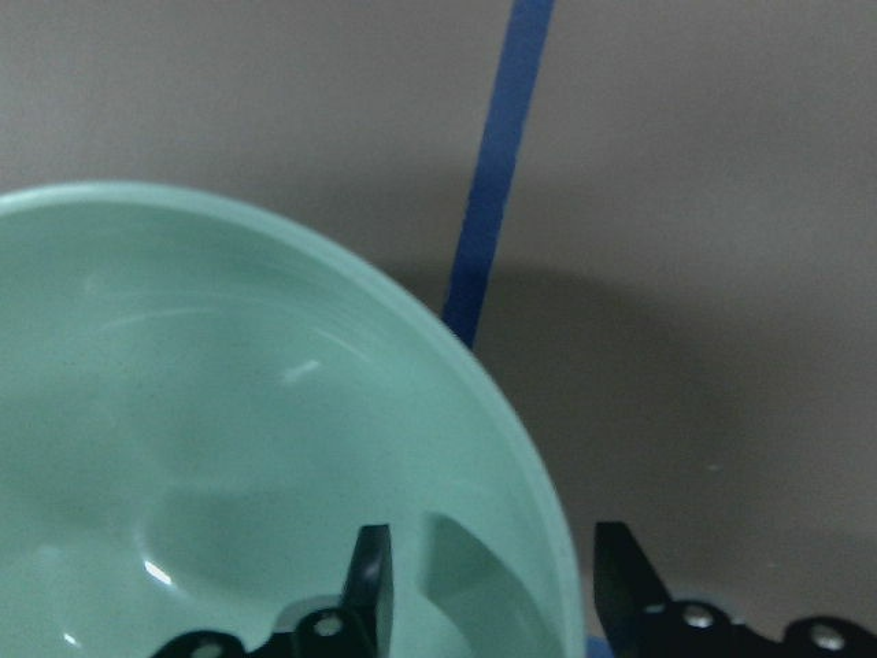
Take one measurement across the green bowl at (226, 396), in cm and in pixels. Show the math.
True size ≈ 10.2 cm
Edges: (291, 222), (291, 602)
Apparent size = 602 - 222 = 380 px
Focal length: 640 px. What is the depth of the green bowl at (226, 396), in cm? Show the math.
Depth = focal length * true size / apparent size = 640 * 10.2 / 380 = 17.2 cm
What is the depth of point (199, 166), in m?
0.168
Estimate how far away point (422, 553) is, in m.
0.163
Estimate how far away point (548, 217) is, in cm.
16.1
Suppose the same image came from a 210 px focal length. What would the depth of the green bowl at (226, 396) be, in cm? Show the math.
Depth = focal length * true size / apparent size = 210 * 10.2 / 380 = 5.6 cm
